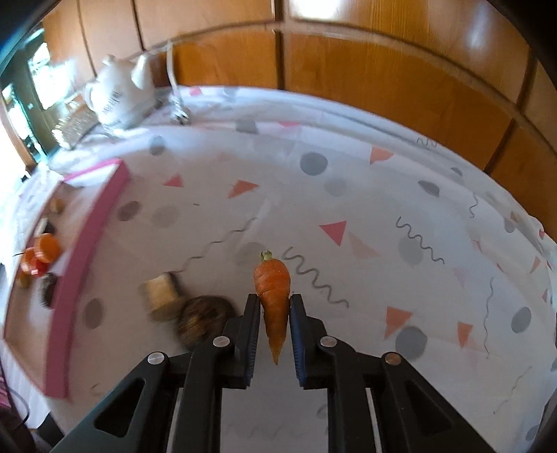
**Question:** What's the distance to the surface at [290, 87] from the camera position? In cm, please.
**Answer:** The surface at [290, 87] sits about 29.6 centimeters away.

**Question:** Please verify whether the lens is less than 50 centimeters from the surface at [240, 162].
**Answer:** Yep

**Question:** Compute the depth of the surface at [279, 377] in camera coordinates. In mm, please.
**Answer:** That's 127 millimeters.

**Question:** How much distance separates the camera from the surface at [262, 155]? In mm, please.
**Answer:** Roughly 235 millimeters from the viewpoint.

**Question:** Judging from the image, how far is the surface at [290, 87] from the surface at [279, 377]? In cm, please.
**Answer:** Best guess: 39.7 centimeters.

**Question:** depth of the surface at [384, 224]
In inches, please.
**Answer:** It's about 7.5 inches away.

